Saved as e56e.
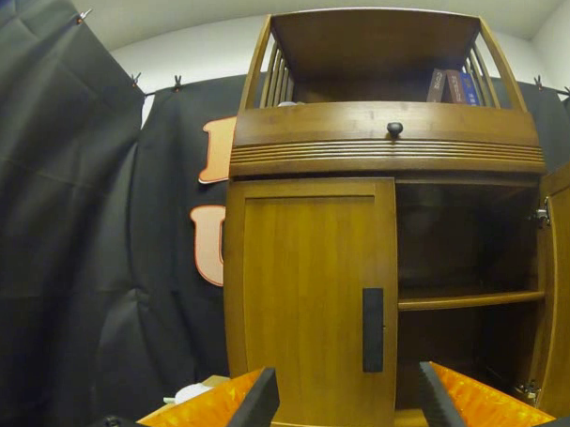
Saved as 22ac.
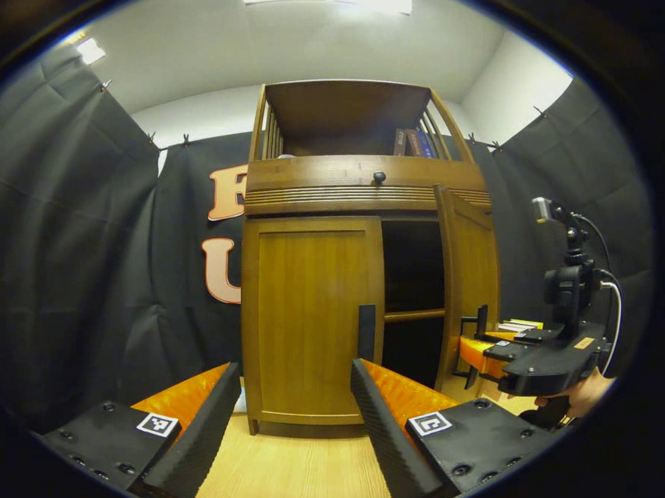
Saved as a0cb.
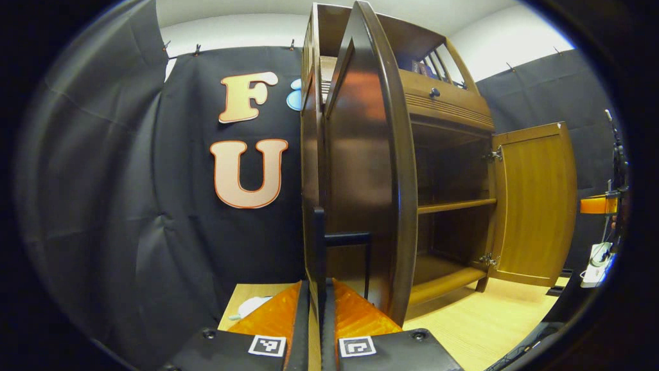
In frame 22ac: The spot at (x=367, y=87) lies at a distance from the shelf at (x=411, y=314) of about eighty-three centimetres.
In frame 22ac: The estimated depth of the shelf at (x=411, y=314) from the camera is forty-eight centimetres.
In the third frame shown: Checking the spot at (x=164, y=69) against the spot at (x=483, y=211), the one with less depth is the spot at (x=483, y=211).
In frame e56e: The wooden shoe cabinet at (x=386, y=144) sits forty-eight centimetres from the camera.
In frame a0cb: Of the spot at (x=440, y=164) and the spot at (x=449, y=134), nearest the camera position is the spot at (x=449, y=134).
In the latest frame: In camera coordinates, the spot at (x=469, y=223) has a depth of sixty-two centimetres.
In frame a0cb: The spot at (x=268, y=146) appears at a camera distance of eighty centimetres.
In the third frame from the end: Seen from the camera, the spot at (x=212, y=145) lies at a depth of one hundred thirteen centimetres.
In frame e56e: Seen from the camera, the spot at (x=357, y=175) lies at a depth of forty-nine centimetres.
